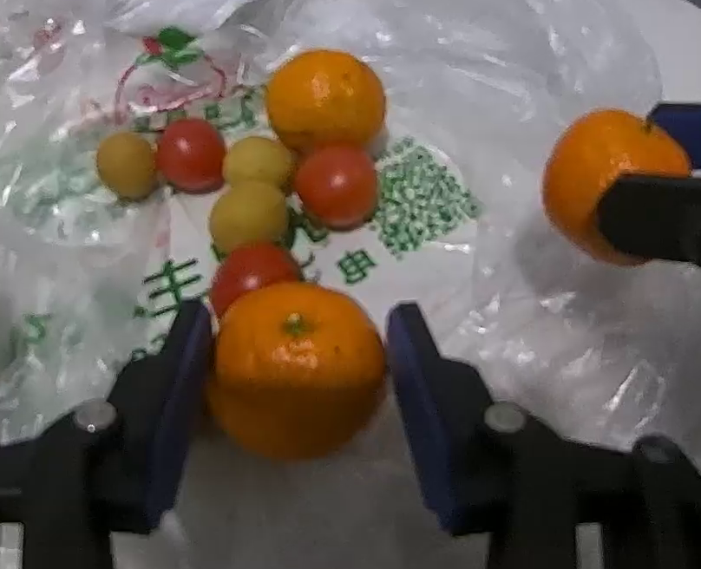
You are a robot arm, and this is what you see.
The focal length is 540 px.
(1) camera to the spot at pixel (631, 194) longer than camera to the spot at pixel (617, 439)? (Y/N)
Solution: N.
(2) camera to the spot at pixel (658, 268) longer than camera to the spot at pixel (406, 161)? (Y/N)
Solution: N.
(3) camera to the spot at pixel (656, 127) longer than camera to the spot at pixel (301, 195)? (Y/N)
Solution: N.
